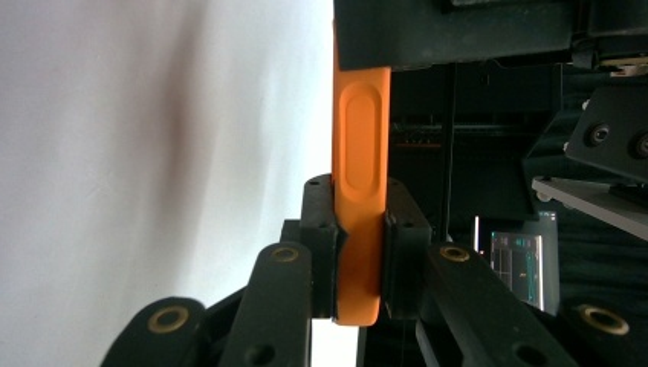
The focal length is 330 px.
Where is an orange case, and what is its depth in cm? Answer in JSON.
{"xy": [361, 87], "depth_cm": 7.2}
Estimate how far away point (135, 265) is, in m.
0.119
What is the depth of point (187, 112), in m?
0.139
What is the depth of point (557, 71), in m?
1.486
